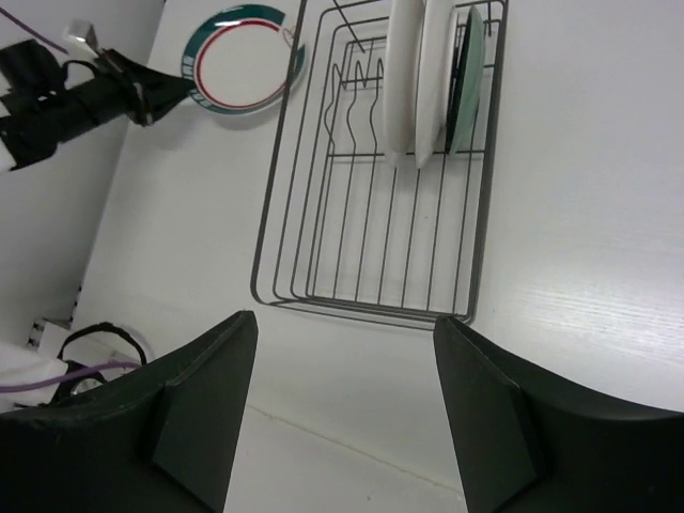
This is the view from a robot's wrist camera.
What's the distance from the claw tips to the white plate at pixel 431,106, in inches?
11.7
